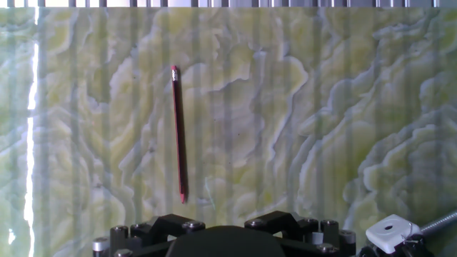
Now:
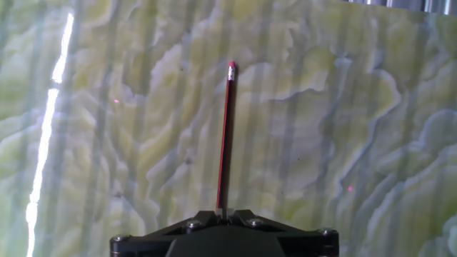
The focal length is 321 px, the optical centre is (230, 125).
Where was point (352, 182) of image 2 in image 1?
[282, 146]
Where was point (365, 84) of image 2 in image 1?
[280, 69]
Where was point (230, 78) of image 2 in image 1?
[174, 79]
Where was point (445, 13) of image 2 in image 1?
[332, 6]
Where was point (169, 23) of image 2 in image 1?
[118, 42]
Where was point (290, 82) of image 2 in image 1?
[222, 75]
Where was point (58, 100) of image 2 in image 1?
[36, 117]
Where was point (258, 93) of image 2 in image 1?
[198, 87]
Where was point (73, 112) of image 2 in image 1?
[50, 125]
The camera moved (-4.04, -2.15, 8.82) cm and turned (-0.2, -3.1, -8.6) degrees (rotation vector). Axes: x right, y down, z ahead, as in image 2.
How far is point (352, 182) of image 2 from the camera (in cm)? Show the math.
In image 1: (282, 146)
Lens distortion: small
With the camera's turn undone = (282, 146) rotated by (0.2, 3.1, 8.6) degrees = (296, 154)
Parallax in x = 296 − 352 = -56 px
Pixels from centre = 296 − 230 = 66 px
Depth = (focal length × move right − pixels from centre × move ahead) / parallax = (321 × (-4.04) − 66 × 8.82) / (-56) = (-1296.84 − 582.12) / (-56) = -1878.96 / (-56) = 33.6 cm
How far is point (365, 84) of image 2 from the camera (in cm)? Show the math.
In image 1: (280, 69)
Lens distortion: small
With the camera's turn undone = (280, 69) rotated by (0.2, 3.1, 8.6) degrees = (306, 77)
Parallax in x = 306 − 365 = -59 px
Pixels from centre = 306 − 230 = 76 px
Depth = (focal length × move right − pixels from centre × move ahead) / parallax = (321 × (-4.04) − 76 × 8.82) / (-59) = (-1296.84 − 670.32) / (-59) = -1967.16 / (-59) = 33.3 cm
